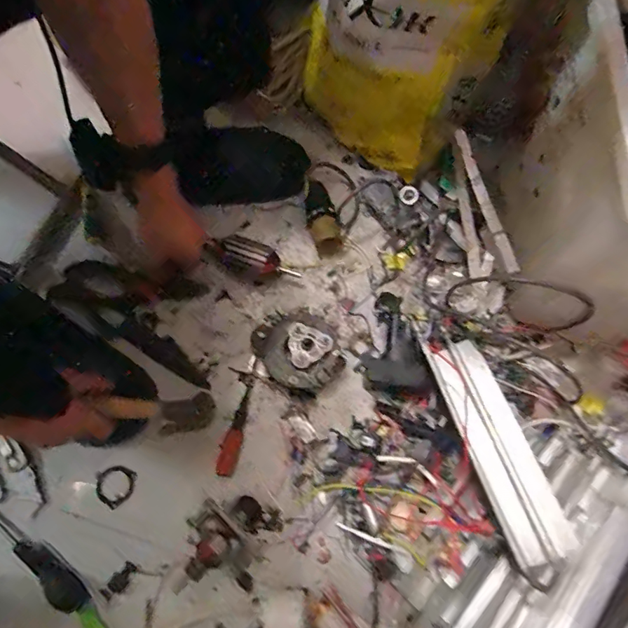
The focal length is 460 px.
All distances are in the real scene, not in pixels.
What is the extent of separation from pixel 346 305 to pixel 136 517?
1.269 feet

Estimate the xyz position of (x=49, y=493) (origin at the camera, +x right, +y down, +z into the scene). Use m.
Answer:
(-0.325, 0.220, 0.564)

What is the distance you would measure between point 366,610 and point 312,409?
0.242 meters

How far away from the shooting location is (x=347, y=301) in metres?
0.667

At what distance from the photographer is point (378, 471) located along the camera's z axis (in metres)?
0.580

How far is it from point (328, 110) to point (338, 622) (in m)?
0.690

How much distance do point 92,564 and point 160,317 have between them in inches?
12.41

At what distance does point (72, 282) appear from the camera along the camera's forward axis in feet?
2.107

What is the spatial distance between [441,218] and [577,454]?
357 mm

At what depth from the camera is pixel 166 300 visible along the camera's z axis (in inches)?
26.03

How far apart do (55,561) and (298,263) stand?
1.594 feet

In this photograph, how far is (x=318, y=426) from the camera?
0.604m

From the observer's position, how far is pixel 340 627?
525 mm

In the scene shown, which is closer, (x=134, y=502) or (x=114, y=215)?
(x=134, y=502)

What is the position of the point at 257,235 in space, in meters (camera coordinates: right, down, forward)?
(-0.085, -0.118, 0.690)

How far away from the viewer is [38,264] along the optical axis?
0.628 meters

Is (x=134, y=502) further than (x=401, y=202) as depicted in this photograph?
No

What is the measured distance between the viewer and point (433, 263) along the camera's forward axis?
682 mm

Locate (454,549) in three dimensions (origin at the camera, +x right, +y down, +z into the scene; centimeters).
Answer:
(16.4, 27.4, 53.4)

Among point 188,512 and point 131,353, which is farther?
point 131,353

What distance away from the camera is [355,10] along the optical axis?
522mm
